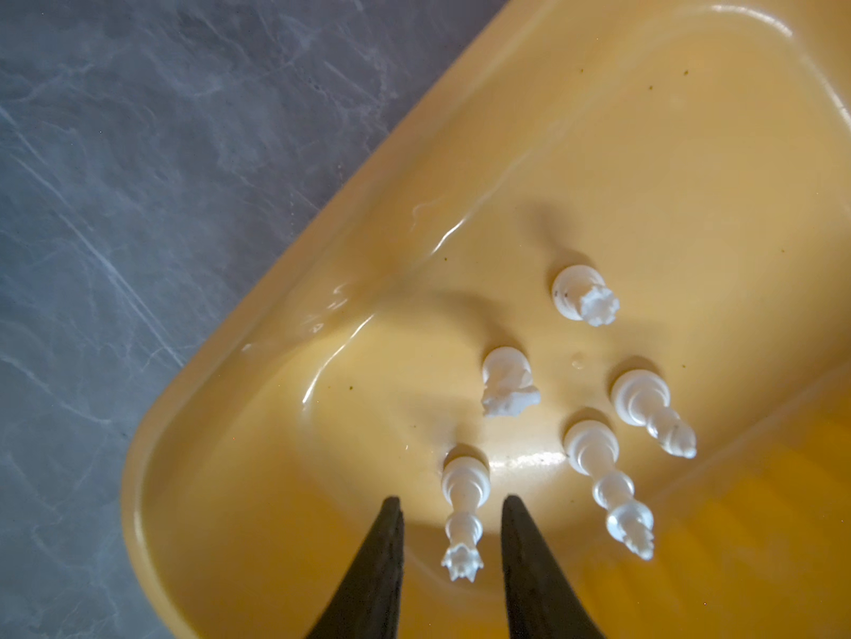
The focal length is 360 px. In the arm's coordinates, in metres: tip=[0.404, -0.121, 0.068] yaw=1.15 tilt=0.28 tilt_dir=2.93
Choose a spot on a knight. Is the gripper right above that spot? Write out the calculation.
Knight: at (507, 387)
Going straight down, the gripper lands at: (457, 424)
Gap right in the picture ≈ 0.017 m
Gap up in the picture ≈ 0.023 m
Picture right, in the arm's axes = (cos(yaw), sin(yaw)) = (cos(1.15), sin(1.15)) = (0.408, 0.913)
Picture up, in the arm's axes = (-sin(yaw), cos(yaw)) = (-0.913, 0.408)
Move = gap right × picture right + gap up × picture up = 0.017 × (0.408, 0.913) + 0.023 × (-0.913, 0.408) = (-0.014, 0.025) m
Goal = tip + move = (0.404, -0.121) + (-0.014, 0.025) = (0.390, -0.096) m
Distance to move = √((-0.014)² + 0.025²) = 0.029 m
Lined up (within 0.02 m)? 0.029 ≥ 0.02, so no
